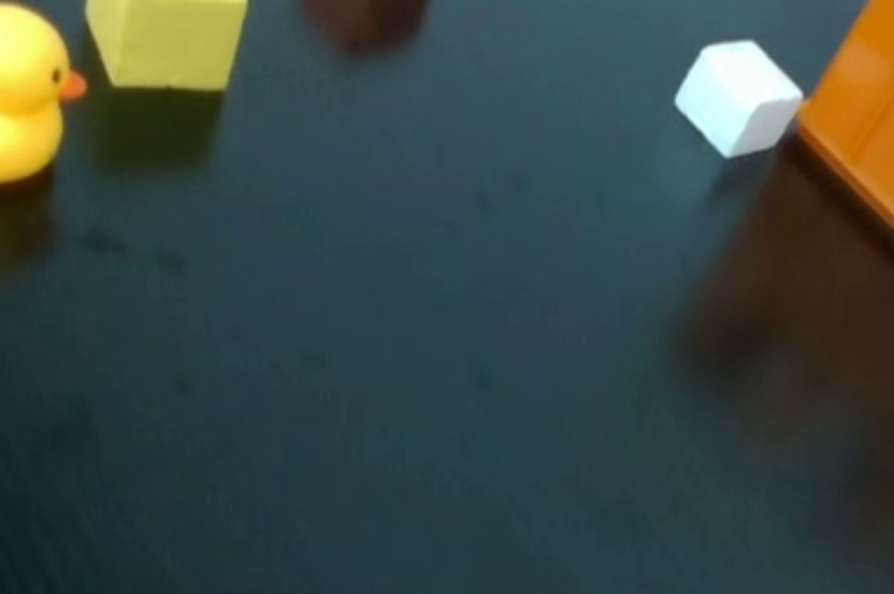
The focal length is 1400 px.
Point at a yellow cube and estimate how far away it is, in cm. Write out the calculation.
Position in the image: (166, 5)
Edge pixels: (87, 1), (244, 16)
Apparent size = √((244 - 87)² + (16 - 1)²) = 158 px
Physical size ≈ 4.8 cm
Depth = focal length × physical size / apparent size = 1400 × 4.8 / 158 = 42.5 cm
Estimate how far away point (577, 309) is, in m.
0.461
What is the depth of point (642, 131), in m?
0.541
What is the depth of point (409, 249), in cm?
44.4
